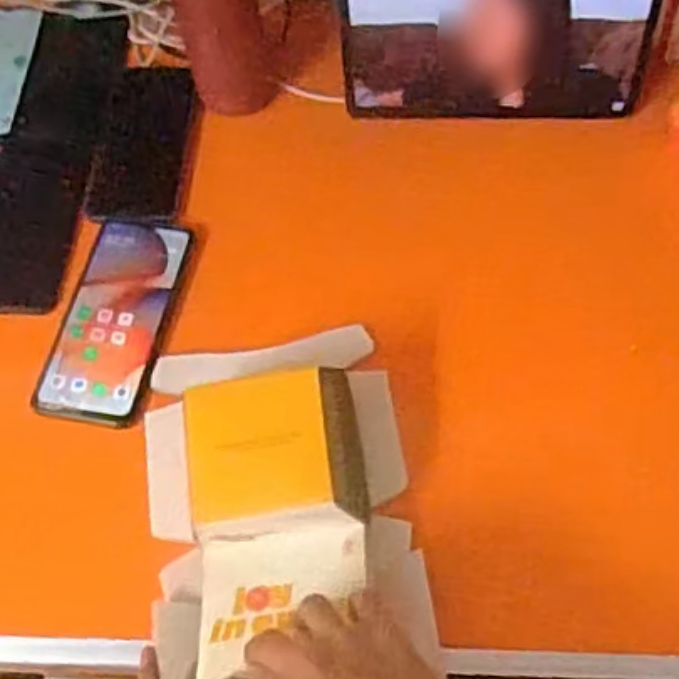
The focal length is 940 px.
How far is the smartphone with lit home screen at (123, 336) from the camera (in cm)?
71.6
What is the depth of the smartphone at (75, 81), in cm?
83.1
